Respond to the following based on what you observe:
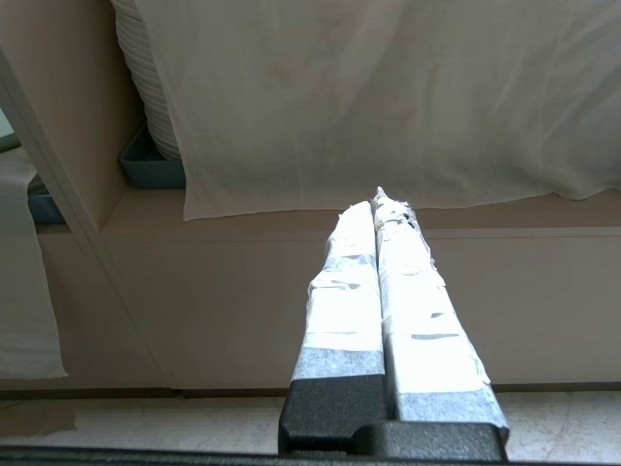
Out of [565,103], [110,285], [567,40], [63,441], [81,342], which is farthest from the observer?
[63,441]

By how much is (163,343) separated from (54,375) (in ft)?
0.501

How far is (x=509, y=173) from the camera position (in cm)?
47.8

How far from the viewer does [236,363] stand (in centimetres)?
64.8

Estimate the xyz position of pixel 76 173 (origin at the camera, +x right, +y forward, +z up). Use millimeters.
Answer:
(-245, 453, 62)

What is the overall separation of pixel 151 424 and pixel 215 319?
0.298 metres

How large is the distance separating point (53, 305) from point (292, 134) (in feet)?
1.283

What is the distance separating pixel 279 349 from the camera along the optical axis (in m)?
0.619

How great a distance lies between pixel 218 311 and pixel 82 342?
0.225 meters

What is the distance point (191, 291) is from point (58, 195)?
0.604ft

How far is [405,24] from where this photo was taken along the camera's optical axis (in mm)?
410

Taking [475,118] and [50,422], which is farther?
[50,422]

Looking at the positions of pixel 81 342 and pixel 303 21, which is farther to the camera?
pixel 81 342

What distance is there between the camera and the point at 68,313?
22.94 inches

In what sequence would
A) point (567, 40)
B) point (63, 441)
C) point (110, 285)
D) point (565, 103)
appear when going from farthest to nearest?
point (63, 441) > point (110, 285) > point (565, 103) > point (567, 40)

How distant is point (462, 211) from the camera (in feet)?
1.569

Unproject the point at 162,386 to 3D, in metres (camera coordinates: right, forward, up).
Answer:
(-0.246, 0.709, -0.256)

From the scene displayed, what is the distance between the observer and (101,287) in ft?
1.794

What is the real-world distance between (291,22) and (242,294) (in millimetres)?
322

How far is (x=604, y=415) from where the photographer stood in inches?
25.48

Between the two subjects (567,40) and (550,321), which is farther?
(550,321)

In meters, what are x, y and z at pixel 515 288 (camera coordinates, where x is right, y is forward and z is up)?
(0.263, 0.512, -0.071)

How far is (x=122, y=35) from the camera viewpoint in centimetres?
46.8
